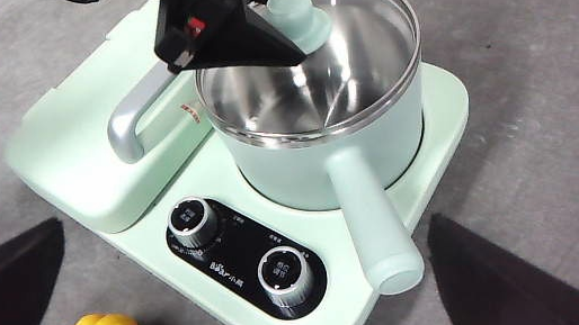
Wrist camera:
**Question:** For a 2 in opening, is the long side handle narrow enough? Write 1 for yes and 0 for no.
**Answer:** 1

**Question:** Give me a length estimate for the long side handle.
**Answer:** 3.4 in

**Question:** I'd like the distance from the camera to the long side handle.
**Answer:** 11.3 in

